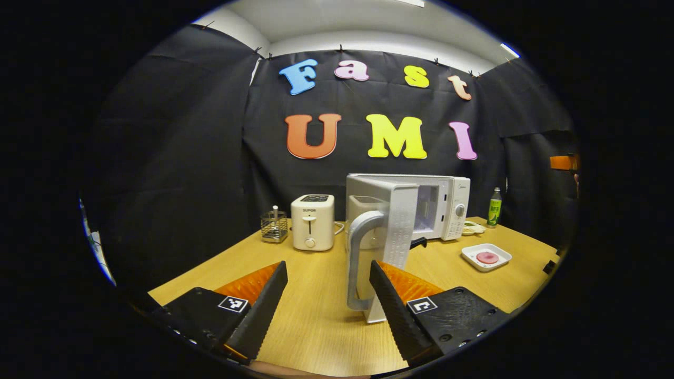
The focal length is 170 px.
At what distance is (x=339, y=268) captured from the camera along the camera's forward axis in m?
0.361

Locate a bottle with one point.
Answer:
(494,207)

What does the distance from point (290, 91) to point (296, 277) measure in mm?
1022

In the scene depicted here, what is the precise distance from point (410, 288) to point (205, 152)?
2.733 ft

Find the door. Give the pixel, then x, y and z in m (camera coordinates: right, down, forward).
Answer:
(392, 223), at (0.053, 0.033, 0.145)

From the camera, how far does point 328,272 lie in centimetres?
34.3

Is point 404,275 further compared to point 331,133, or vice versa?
point 331,133

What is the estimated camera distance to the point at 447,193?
434mm

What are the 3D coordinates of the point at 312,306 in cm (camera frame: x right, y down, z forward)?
(-3.9, 23.0, 23.2)

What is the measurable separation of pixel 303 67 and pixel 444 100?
0.940 meters

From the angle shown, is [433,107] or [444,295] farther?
[433,107]

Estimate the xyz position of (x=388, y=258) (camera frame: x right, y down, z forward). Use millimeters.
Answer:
(54, 75, 149)

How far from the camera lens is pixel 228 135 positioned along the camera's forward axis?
2.216 ft

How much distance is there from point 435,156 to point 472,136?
0.364 metres

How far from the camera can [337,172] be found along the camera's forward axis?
2.725ft

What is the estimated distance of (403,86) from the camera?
78.0 centimetres

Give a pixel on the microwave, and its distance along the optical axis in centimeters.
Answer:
(447,202), 43.4 centimeters

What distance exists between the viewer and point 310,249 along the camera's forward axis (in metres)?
0.441

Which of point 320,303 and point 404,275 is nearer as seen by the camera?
point 404,275

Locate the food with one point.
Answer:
(487, 258)

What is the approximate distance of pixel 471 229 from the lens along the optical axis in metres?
0.496
